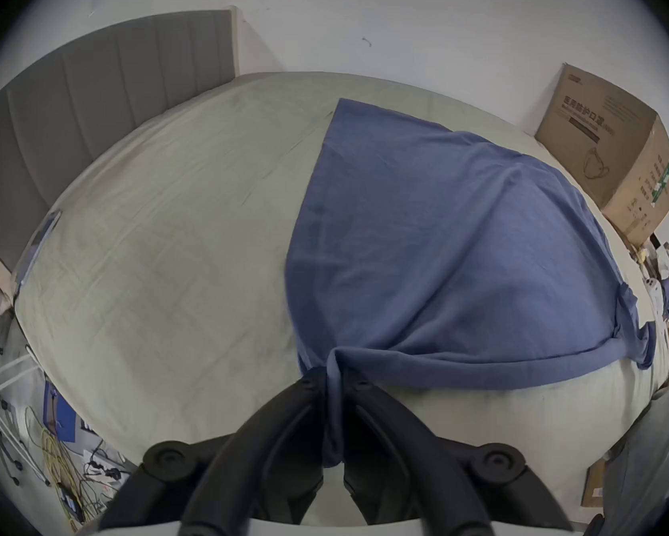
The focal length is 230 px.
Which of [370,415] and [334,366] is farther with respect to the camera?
[334,366]

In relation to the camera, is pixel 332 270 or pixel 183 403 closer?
pixel 183 403

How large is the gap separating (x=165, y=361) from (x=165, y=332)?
0.065 feet

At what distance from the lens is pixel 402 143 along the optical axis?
11.39 inches

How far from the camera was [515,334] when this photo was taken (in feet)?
0.435

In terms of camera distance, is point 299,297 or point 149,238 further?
point 149,238

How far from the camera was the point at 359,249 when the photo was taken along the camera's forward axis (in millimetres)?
171

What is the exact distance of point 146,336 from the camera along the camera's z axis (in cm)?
11.6

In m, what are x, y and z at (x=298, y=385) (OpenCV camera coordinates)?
(-0.015, 0.049, 0.086)

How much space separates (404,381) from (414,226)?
13.1 cm

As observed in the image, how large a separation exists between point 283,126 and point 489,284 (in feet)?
1.135

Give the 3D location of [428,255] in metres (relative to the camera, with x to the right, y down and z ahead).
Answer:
(0.074, -0.010, 0.171)

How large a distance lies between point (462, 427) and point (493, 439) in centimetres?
3.0

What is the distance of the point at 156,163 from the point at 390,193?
1.087 feet

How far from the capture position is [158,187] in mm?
210

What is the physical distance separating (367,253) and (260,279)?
0.081 metres

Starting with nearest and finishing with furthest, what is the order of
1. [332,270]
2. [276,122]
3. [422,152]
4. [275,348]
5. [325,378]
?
[325,378]
[275,348]
[332,270]
[422,152]
[276,122]

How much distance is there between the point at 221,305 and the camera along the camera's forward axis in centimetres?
13.6

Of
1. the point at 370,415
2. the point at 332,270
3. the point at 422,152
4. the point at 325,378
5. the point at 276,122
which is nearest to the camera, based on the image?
the point at 370,415

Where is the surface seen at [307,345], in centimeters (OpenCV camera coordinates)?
(-1.5, 4.4, 12.4)

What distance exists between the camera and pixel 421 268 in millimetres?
162

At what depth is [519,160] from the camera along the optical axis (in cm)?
33.0

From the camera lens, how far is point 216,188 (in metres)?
0.206
